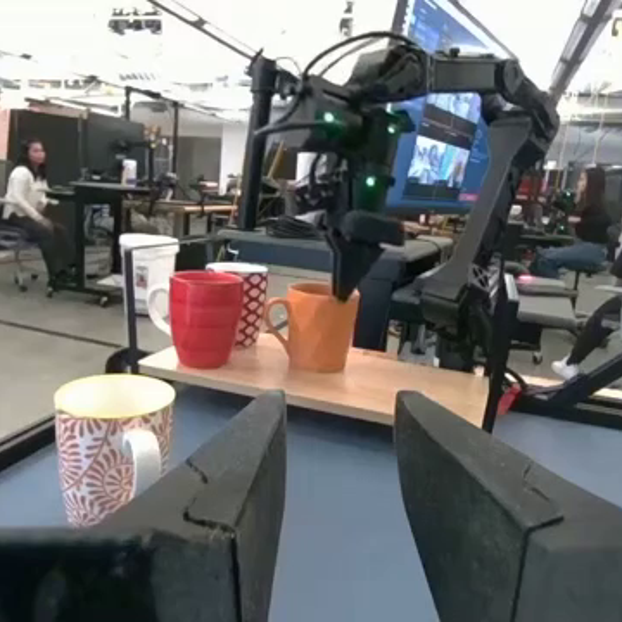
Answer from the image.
Query: Is the red-and-white patterned mug located at (116, 405) to the right or left of the gripper in the image?
Result: Left
Query: If the robot moves its gripper to the left, does the gripper head toward the handle located at (139, 439)?
Result: Yes
